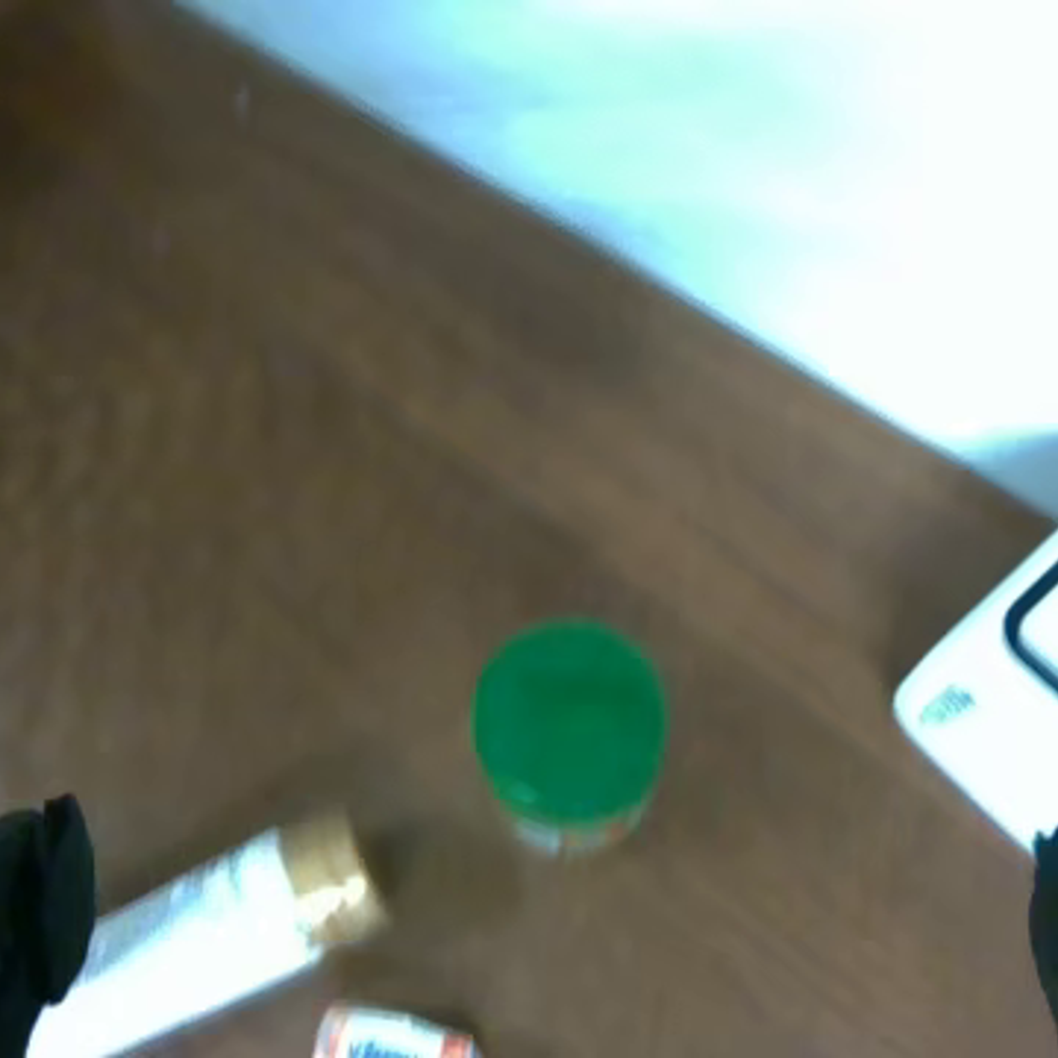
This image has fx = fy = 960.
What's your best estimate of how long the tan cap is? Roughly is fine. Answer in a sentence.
Based on the photo, the length of the tan cap is estimated at 5 cm.

